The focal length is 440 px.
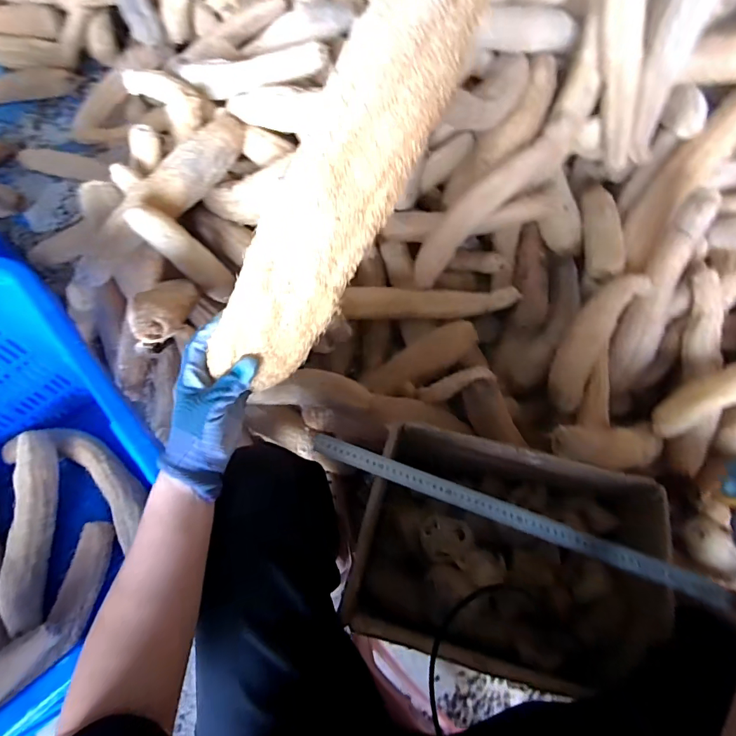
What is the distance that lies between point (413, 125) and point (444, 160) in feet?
2.393

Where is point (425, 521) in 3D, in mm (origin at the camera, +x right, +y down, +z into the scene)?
(98, 259, 736)

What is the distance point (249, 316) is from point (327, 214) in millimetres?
113

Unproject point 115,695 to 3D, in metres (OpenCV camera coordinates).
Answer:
(-0.191, 0.248, 0.330)

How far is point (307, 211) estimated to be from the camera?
35.4cm

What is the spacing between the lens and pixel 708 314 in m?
0.840

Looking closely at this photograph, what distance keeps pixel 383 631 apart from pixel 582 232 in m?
0.831

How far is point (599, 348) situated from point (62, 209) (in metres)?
1.402

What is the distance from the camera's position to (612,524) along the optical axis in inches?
26.63

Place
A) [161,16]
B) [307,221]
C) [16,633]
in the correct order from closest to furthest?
[307,221] → [16,633] → [161,16]

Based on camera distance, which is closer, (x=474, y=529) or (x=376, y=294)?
(x=474, y=529)

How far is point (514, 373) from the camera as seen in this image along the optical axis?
0.876 meters

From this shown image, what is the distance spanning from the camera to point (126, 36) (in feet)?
4.477

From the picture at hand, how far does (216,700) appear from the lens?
418 millimetres

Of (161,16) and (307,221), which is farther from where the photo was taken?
(161,16)

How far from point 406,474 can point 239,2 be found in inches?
51.51

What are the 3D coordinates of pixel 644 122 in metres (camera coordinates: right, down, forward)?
(0.523, -0.464, 0.825)

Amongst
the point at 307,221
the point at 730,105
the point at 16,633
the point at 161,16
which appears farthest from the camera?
the point at 161,16

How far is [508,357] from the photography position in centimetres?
90.0

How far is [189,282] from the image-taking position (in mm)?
900

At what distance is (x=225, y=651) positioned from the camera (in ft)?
1.383

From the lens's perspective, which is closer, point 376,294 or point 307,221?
point 307,221

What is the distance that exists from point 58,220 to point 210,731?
4.230ft
